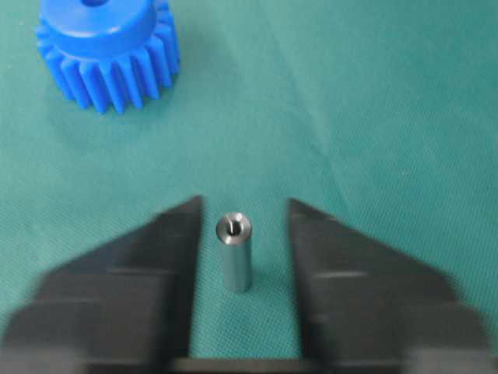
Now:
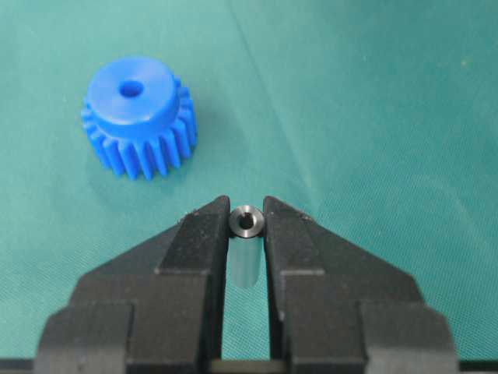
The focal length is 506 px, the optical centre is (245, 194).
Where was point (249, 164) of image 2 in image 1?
[243, 94]
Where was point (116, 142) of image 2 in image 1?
[76, 63]
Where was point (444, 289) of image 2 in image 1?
[486, 239]
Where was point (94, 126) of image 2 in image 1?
[51, 45]
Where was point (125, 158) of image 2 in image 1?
[89, 84]
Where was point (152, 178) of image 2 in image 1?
[124, 111]
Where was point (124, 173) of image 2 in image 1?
[90, 105]
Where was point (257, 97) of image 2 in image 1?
[252, 19]
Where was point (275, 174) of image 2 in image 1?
[274, 106]
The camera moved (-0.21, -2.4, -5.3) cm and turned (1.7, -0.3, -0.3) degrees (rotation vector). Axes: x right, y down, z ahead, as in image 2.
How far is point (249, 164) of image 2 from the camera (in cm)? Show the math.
Same point in image 1: (243, 94)
Lens distortion: small
With the camera's turn undone = (243, 94) rotated by (-1.7, 0.3, 0.3) degrees = (246, 110)
Disparity in y = 110 - 164 = -54 px
Pixels from centre = 110 - 194 = -84 px
Depth = (focal length * move down - pixels from centre * move ahead) / disparity = (506 * (-2.4) - (-84) * (-5.3)) / (-54) = (-1214.4 - 445.2) / (-54) = -1659.6 / (-54) = 30.7 cm
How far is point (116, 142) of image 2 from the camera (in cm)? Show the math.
Same point in image 1: (76, 63)
Lens distortion: small
With the camera's turn undone = (76, 63) rotated by (-1.7, 0.3, 0.3) degrees = (81, 78)
Disparity in y = 78 - 142 = -64 px
Pixels from centre = 78 - 194 = -116 px
Depth = (focal length * move down - pixels from centre * move ahead) / disparity = (506 * (-2.4) - (-116) * (-5.3)) / (-64) = (-1214.4 - 614.8) / (-64) = -1829.2 / (-64) = 28.6 cm
